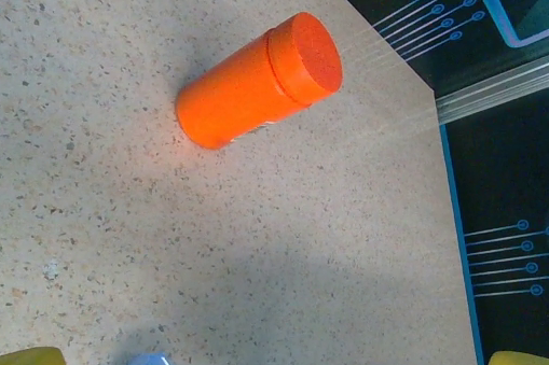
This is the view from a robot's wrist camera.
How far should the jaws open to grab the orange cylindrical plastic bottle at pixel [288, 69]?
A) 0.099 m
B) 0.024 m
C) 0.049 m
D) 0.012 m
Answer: C
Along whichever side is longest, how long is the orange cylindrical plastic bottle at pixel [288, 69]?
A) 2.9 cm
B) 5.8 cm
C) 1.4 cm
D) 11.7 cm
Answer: D
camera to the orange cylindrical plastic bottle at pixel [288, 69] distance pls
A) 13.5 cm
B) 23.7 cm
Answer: B
